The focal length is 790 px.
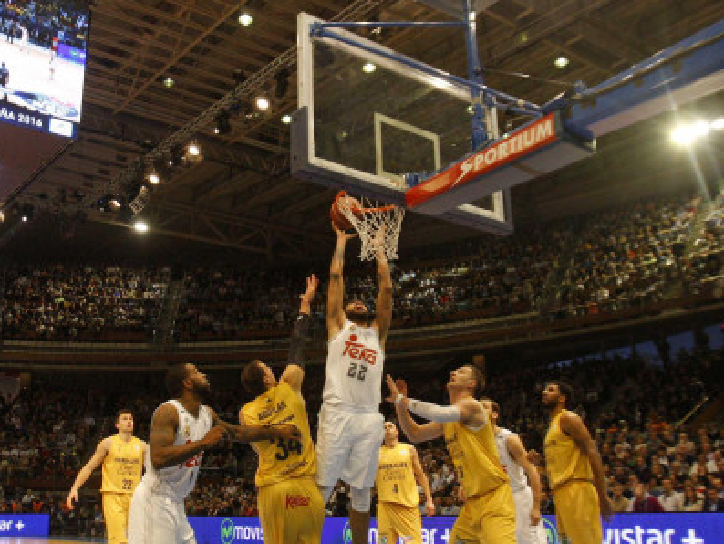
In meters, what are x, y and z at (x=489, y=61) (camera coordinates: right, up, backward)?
(2.94, 4.94, -19.06)

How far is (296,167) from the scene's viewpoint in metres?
8.09

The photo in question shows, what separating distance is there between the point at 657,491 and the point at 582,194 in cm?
1359

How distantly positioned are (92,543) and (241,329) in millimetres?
10558

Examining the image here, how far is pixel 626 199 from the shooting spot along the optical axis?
27053 mm

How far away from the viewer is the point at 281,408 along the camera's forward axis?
17.0 feet

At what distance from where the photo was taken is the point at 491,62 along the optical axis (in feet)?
62.4

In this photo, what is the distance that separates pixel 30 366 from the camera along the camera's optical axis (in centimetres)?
3036

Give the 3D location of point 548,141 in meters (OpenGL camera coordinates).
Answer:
(1.67, 1.18, -7.40)

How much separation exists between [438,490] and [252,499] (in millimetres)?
7060

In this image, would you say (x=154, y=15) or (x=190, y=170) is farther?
(x=190, y=170)

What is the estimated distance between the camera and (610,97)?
7250mm

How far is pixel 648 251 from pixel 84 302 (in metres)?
21.9

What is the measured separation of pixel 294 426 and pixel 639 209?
22813 mm

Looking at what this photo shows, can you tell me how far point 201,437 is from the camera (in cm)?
509

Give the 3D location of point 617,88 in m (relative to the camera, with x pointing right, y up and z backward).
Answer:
(2.20, 1.60, -7.18)

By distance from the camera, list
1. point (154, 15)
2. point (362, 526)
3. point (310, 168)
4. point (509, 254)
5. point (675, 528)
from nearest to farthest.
point (362, 526), point (310, 168), point (675, 528), point (154, 15), point (509, 254)

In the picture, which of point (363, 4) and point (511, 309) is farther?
point (511, 309)

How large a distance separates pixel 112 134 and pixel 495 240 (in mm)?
14445

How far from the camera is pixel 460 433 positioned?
6.31m

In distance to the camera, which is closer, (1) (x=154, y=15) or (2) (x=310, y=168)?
(2) (x=310, y=168)

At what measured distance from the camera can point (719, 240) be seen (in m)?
22.3

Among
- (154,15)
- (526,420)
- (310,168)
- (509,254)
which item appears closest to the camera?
(310,168)
